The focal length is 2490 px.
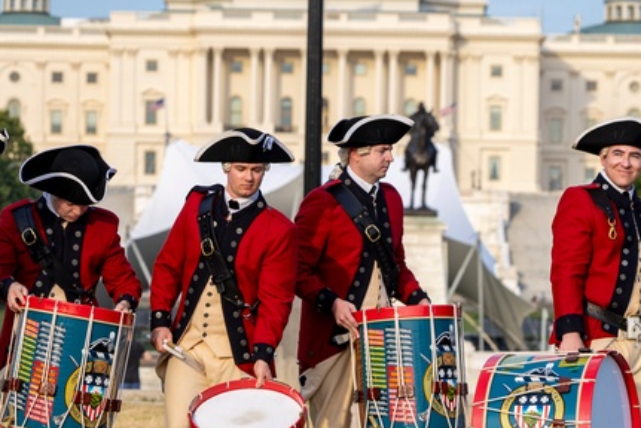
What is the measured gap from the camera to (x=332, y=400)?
12193 millimetres

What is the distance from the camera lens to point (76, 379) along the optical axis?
11.2 metres

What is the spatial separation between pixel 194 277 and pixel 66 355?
881 millimetres

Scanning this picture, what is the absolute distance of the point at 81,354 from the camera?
36.5ft

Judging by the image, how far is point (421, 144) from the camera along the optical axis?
164 feet

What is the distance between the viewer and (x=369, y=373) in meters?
11.6

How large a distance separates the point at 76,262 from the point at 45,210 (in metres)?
0.32

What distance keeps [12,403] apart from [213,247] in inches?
47.9

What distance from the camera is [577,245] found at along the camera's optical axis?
11581 millimetres

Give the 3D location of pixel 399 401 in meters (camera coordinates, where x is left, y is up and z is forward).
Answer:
(-0.36, -0.87, 11.53)

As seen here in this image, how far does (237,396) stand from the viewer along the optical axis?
1115cm

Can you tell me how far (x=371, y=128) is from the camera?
39.7ft

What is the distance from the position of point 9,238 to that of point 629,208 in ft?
9.58

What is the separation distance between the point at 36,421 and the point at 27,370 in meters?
0.23

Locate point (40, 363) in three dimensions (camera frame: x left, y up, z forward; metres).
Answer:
(1.25, -0.67, 11.12)

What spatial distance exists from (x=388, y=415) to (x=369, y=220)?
42.3 inches

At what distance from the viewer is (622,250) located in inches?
459

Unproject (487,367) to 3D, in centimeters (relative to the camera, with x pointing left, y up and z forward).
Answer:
(-73, -67, 1089)
